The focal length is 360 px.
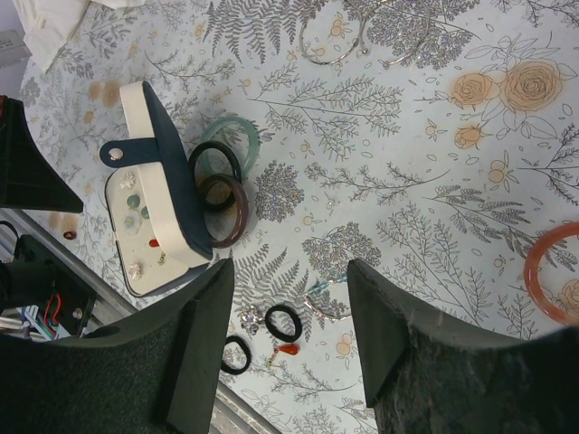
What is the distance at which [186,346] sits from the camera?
0.09 m

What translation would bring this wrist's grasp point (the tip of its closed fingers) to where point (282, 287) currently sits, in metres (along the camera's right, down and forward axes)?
(-0.009, 0.047, 0.201)

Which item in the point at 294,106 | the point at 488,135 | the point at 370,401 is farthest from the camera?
the point at 294,106

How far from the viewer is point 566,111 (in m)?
0.26

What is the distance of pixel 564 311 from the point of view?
0.25 m

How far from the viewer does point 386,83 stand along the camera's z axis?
0.32 metres

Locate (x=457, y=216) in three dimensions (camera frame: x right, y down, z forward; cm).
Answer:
(13.3, -0.4, 28.4)

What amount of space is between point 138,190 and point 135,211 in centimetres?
2.4

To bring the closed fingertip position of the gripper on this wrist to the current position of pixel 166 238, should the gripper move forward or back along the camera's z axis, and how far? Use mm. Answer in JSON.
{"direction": "forward", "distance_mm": 114}

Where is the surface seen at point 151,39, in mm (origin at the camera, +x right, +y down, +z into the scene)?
(-186, -239, 461)

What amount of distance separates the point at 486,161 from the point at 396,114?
8.4 cm

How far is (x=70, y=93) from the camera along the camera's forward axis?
53.7cm

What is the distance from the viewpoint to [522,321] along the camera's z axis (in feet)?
0.85

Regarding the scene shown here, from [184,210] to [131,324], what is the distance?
224mm

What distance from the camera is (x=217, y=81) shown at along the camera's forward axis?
1.332ft

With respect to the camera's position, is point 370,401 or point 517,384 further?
point 370,401

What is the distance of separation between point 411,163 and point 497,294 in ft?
0.41

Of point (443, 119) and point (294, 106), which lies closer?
point (443, 119)

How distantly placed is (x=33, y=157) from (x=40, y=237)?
0.26m

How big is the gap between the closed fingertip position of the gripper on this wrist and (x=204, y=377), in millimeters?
61

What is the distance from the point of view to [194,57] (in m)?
0.43

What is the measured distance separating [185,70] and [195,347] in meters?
0.42

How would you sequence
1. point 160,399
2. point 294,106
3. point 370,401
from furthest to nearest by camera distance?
1. point 294,106
2. point 370,401
3. point 160,399

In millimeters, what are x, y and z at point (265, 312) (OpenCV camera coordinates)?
(-27, 92, 357)

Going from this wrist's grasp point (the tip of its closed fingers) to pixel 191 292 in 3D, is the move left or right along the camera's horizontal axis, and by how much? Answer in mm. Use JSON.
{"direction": "left", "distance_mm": 29}

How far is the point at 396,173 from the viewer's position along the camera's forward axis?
1.010 ft

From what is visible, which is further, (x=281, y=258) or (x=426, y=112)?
(x=281, y=258)
